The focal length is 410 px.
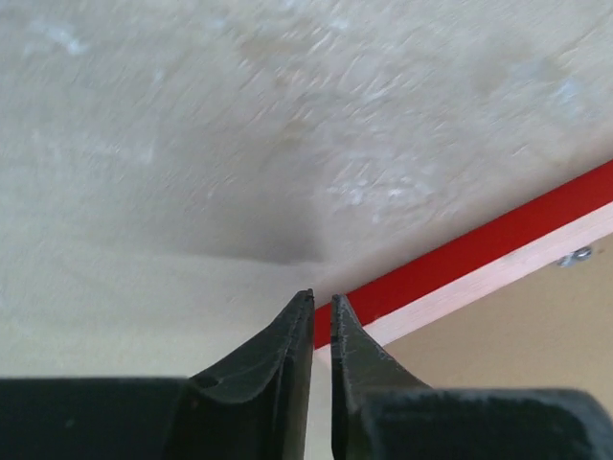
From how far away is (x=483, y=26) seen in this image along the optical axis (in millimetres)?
120

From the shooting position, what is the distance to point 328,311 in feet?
0.563

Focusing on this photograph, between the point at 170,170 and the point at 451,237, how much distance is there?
10.8 centimetres

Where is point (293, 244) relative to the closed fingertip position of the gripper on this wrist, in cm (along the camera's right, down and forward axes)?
(-1.0, -2.0, 0.8)

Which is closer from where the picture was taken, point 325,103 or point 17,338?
point 325,103

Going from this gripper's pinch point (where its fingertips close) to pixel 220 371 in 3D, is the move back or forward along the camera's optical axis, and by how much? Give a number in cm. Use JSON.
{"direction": "back", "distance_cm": 6.8}

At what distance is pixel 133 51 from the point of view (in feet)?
0.375

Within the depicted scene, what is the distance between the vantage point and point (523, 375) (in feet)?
0.744

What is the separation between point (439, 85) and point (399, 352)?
0.122m

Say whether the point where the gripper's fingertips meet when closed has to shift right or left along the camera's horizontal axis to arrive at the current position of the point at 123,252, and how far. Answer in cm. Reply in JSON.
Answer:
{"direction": "left", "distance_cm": 6.9}

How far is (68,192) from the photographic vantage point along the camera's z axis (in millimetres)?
134

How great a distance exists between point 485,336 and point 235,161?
150mm

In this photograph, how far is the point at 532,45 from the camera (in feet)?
0.409

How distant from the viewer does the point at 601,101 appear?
13.8 cm

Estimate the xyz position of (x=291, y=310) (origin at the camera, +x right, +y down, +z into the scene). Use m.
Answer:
(-0.004, 0.024, 0.122)

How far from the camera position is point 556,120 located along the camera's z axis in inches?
5.52

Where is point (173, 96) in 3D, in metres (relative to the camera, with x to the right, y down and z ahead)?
(-0.038, -0.038, 0.122)

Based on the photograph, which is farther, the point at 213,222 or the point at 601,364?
the point at 601,364

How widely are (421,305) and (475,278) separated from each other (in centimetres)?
2.4

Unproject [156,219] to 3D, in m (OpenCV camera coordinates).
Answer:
(-0.050, -0.003, 0.143)

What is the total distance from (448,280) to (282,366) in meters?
0.095

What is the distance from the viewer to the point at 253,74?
121 millimetres

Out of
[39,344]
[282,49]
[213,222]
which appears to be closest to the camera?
[282,49]

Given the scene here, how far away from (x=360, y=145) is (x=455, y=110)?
3.4 cm

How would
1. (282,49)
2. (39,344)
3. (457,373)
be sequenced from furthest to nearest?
1. (457,373)
2. (39,344)
3. (282,49)

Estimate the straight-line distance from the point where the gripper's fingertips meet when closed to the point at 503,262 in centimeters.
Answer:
7.2

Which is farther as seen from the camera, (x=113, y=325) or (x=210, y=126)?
(x=113, y=325)
